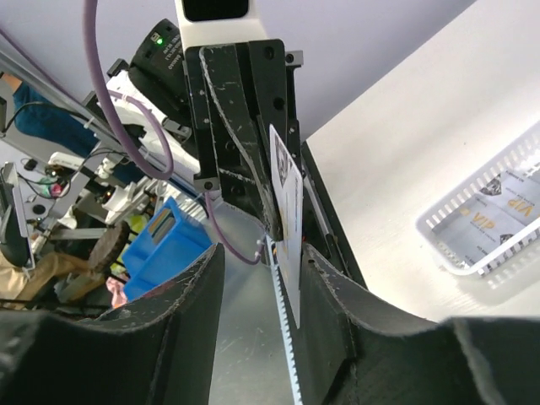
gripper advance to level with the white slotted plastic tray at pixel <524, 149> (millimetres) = 221
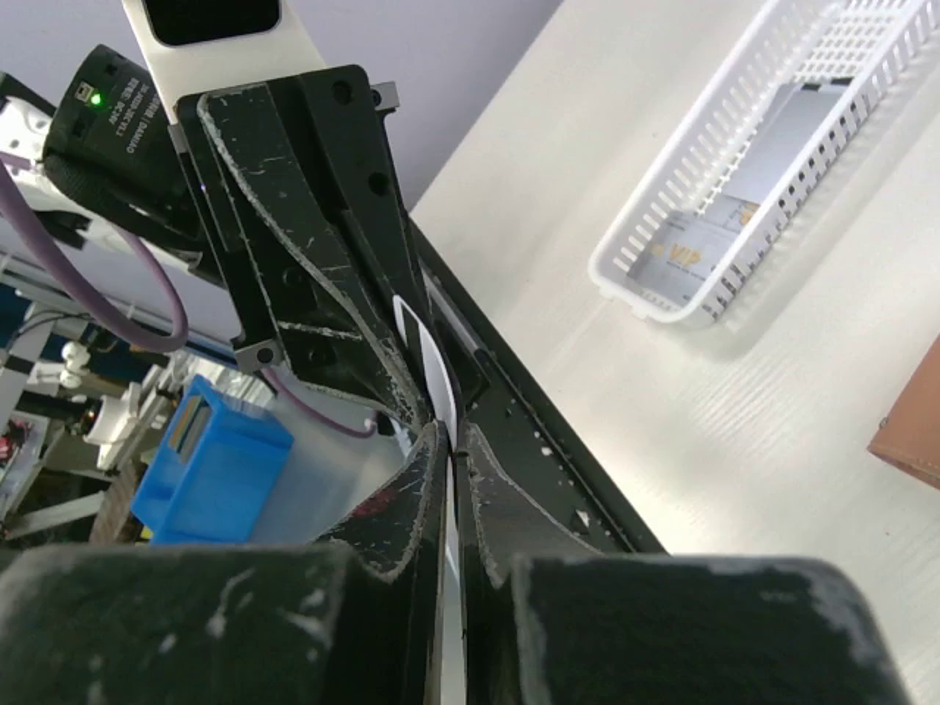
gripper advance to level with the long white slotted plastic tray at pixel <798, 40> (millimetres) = 354
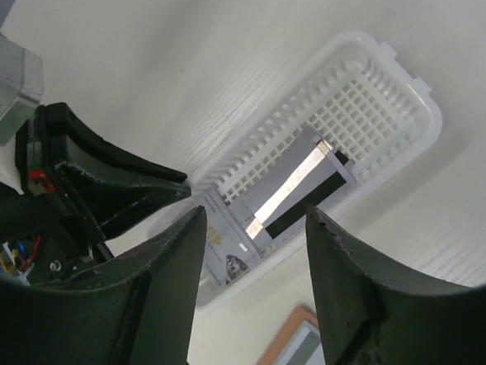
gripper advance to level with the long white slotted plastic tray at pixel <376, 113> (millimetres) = 128
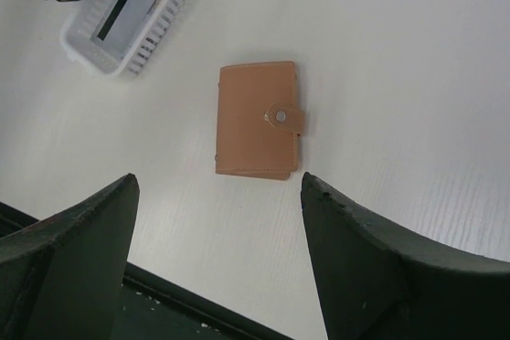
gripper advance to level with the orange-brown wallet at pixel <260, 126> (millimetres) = 140
